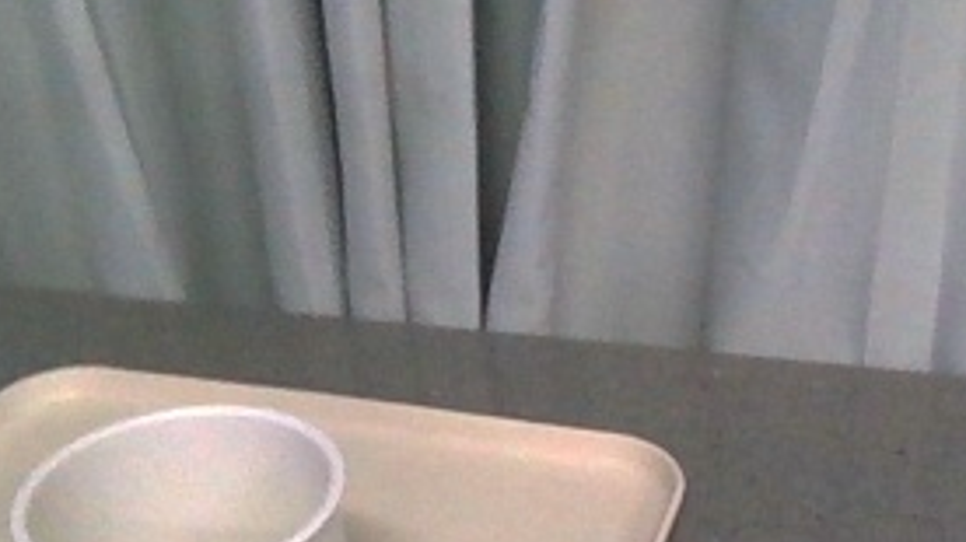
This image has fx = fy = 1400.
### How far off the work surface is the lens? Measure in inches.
12.0 inches.

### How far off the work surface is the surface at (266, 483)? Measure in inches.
2.3 inches.

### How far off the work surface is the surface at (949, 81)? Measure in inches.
5.6 inches.

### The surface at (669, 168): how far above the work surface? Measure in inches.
3.5 inches.

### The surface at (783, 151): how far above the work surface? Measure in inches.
4.3 inches.

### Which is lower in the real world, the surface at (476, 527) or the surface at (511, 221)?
The surface at (476, 527).

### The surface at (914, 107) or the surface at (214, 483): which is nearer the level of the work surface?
The surface at (214, 483).

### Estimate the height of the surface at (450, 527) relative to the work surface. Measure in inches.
0.0 inches.

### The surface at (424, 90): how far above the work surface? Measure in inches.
4.8 inches.

